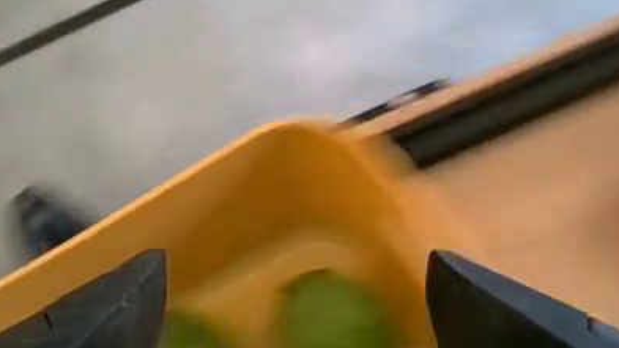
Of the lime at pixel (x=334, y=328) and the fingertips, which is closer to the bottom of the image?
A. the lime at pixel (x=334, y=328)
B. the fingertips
A. the lime at pixel (x=334, y=328)
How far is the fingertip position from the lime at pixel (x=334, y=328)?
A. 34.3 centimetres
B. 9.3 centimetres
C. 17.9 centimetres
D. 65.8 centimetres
B. 9.3 centimetres
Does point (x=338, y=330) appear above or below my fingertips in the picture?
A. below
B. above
A. below
